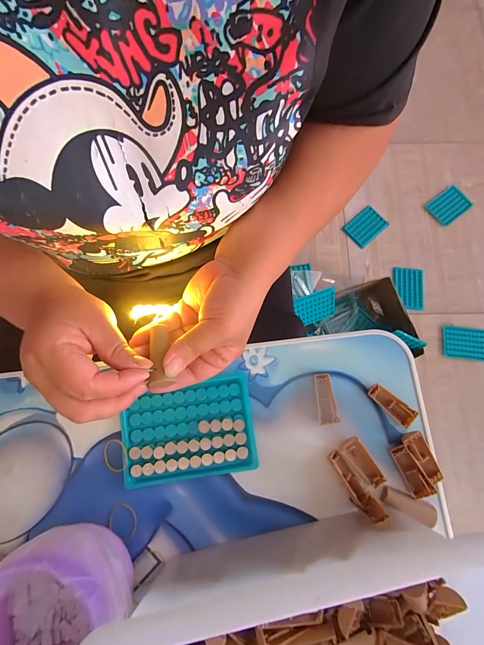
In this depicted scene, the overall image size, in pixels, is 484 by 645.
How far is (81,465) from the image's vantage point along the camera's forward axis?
0.939 ft

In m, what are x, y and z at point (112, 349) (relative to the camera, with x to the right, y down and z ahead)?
(-0.097, 0.020, 0.213)

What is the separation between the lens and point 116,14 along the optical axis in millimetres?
143

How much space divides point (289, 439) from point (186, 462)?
10.6cm

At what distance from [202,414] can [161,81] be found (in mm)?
265

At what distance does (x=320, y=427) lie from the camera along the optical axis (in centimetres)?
29.3

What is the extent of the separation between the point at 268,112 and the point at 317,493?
32.4 centimetres

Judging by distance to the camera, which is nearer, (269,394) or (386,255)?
(269,394)

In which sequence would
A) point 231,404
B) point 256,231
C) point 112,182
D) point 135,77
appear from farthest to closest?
point 231,404 → point 256,231 → point 112,182 → point 135,77

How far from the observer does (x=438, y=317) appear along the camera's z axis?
874 mm

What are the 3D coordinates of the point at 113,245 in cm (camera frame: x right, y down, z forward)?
(-10.9, -6.5, 23.9)

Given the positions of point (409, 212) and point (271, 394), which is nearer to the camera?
point (271, 394)

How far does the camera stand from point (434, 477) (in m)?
0.278

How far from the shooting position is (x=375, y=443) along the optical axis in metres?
0.291

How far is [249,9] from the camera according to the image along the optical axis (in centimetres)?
13.9

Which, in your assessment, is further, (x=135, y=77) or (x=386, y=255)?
(x=386, y=255)

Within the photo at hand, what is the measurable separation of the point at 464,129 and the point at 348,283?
2.409 feet

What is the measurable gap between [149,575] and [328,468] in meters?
0.199

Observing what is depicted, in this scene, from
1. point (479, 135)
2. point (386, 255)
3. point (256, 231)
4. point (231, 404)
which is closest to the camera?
point (256, 231)

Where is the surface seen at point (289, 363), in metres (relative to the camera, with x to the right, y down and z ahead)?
(0.052, 0.044, 0.306)

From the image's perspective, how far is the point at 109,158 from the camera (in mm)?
182

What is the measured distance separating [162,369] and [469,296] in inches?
40.11

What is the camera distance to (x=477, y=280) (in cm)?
87.7
